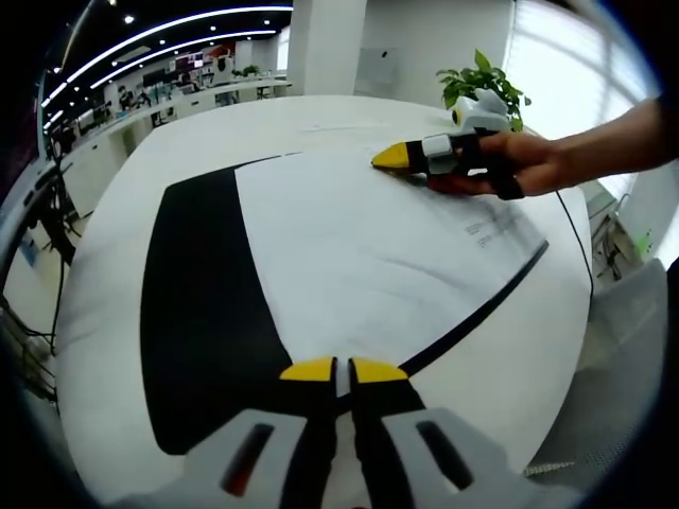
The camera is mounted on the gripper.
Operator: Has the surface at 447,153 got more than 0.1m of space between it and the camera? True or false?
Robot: True.
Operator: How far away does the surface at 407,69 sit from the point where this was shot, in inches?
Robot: It's 80.9in away.
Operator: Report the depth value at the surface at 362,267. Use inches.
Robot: Roughly 6.7in.
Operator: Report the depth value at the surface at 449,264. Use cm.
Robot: I'd estimate 17.7cm.
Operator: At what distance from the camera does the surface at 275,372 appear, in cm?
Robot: 11.4cm or so.
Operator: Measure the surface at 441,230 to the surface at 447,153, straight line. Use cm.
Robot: Roughly 8.3cm in a straight line.
